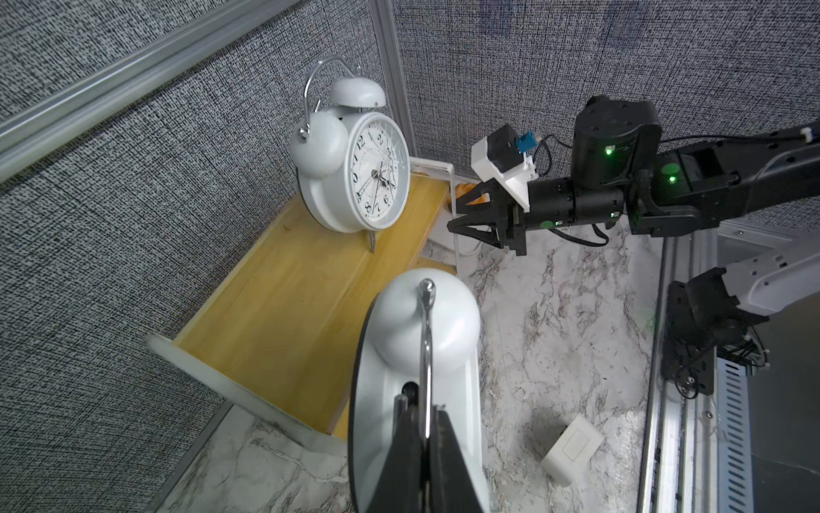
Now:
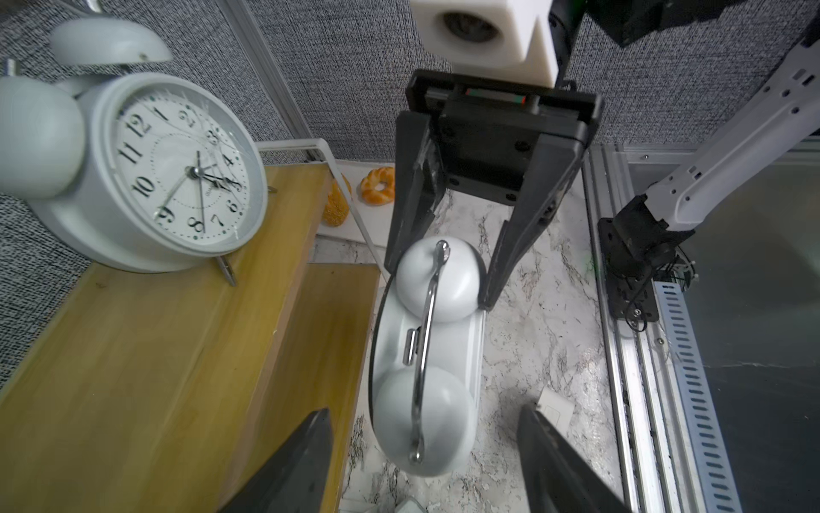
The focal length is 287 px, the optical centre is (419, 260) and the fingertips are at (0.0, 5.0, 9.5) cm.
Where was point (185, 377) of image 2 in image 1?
[337, 302]
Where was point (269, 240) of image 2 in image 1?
[399, 228]
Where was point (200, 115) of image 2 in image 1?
[386, 137]
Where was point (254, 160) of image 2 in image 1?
[406, 171]
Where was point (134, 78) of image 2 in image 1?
[370, 116]
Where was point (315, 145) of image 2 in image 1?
[446, 167]
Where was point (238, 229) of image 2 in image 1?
[386, 215]
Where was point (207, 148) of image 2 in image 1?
[385, 160]
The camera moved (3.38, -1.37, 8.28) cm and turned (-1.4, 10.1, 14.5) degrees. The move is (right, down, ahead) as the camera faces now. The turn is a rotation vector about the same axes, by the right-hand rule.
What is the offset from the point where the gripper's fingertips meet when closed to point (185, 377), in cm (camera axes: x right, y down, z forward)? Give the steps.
Match in image 1: (337, 302)
Lens distortion: small
Without the rotation = (337, 302) rotated by (1.4, -10.1, -14.5) degrees = (293, 324)
Shift in x = 293 − 185 = 108 px
Pixels from centre = 293 − 419 = -126 px
Depth = (focal length × move right − pixels from centre × move ahead) / shift = (287 × 3.38 − (-126) × 8.28) / 108 = (970.06 − (-1043.28)) / 108 = 2013.34 / 108 = 18.6 cm
Right of the camera ≈ -15.2 cm
Down from the camera ≈ 7.1 cm
Offset = (right, down, depth) − fingertips = (-15.2, 7.1, 18.6) − (0.0, 5.0, 9.5) = (-15.2, 2.1, 9.1) cm
Is that point where the fingertips would close? no
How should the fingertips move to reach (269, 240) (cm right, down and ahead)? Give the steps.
Match in image 1: (399, 228)
Lens distortion: small
Without the rotation = (399, 228) rotated by (1.4, -10.1, -14.5) degrees = (339, 233)
Shift in x = 339 − 269 = 70 px
Pixels from centre = 339 − 419 = -80 px
Depth = (focal length × move right − pixels from centre × move ahead) / shift = (287 × 3.38 − (-80) × 8.28) / 70 = (970.06 − (-662.4)) / 70 = 1632.46 / 70 = 23.3 cm
Right of the camera = (x − centre x) × depth / focal length = (269 − 419) × 23.3 / 287 = -12.2 cm
Down from the camera = (y − centre y) × depth / focal length = (240 − 260) × 23.3 / 287 = -1.6 cm
Offset = (right, down, depth) − fingertips = (-12.2, -1.6, 23.3) − (0.0, 5.0, 9.5) = (-12.2, -6.6, 13.8) cm
Is that point where the fingertips would close? no
